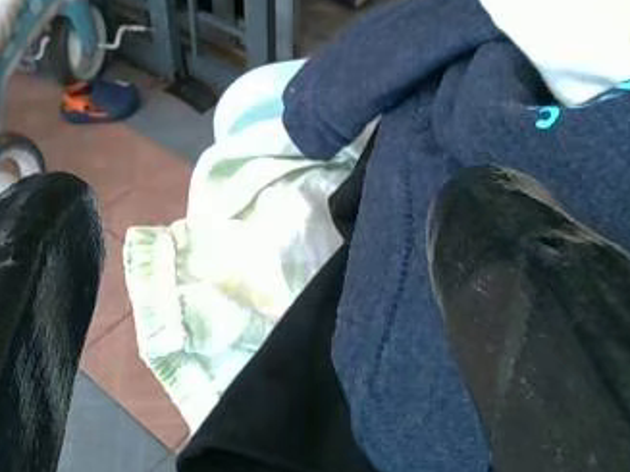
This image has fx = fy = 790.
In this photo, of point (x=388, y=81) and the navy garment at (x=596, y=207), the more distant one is point (x=388, y=81).
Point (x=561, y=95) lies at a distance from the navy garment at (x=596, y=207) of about 3.7 centimetres.
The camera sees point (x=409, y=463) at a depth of 19.1 centimetres.
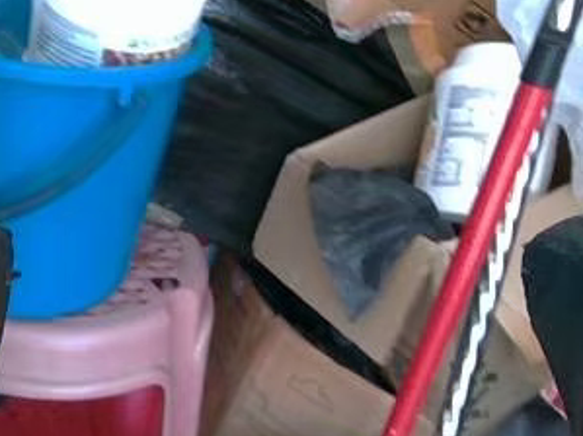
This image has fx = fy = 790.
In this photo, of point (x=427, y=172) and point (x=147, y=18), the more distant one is point (x=427, y=172).
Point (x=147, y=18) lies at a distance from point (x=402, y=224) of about 30.2 centimetres.
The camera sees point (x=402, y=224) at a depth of 73.2 centimetres.
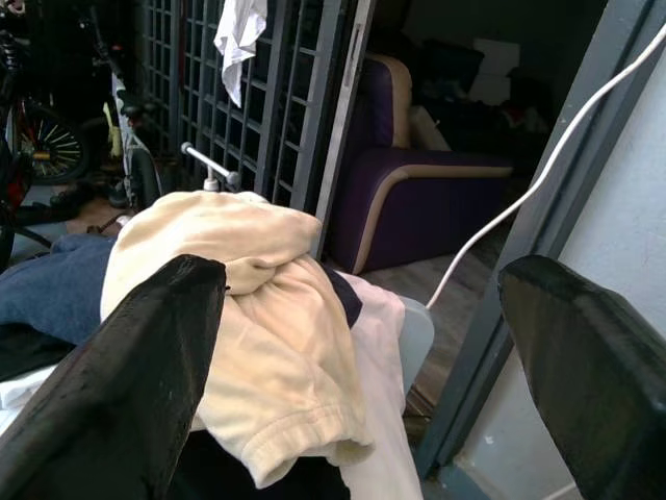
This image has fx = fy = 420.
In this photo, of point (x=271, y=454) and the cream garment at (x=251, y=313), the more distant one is the cream garment at (x=251, y=313).
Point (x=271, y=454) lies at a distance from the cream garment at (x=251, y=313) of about 8.7 centimetres.
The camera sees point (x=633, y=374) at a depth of 6.2 centimetres.
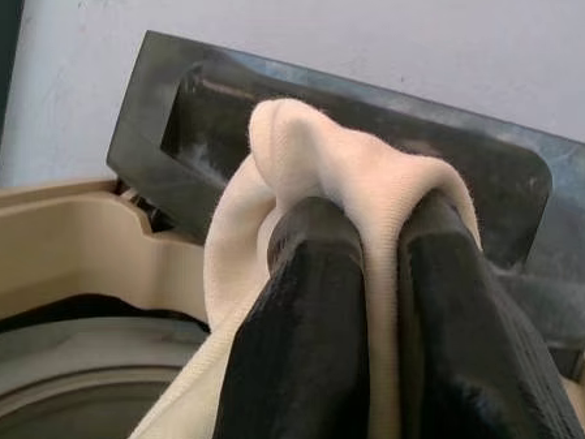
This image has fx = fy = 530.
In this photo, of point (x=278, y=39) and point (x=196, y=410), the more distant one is point (x=278, y=39).
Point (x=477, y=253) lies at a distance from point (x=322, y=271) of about 2.1 centimetres.
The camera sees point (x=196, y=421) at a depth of 7.4 centimetres.
